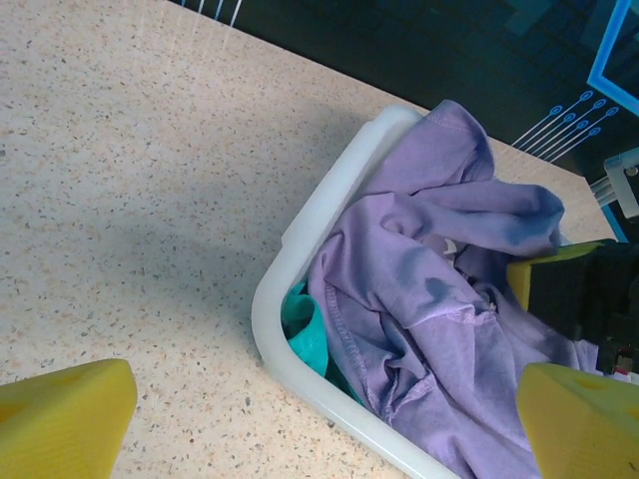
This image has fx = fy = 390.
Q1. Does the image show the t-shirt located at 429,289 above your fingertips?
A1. Yes.

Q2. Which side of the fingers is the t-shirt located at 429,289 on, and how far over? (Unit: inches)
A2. Right: 2.6 in.

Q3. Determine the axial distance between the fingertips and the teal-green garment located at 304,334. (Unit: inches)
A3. 3.8 in.

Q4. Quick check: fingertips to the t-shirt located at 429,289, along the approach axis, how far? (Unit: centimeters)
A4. 14.1 cm.

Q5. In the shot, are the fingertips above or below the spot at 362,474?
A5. Above.

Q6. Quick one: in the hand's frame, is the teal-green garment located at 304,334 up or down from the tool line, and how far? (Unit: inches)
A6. Down: 2.7 in.

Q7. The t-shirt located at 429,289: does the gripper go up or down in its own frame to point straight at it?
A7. Down.

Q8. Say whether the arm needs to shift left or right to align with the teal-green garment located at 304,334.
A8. Left.

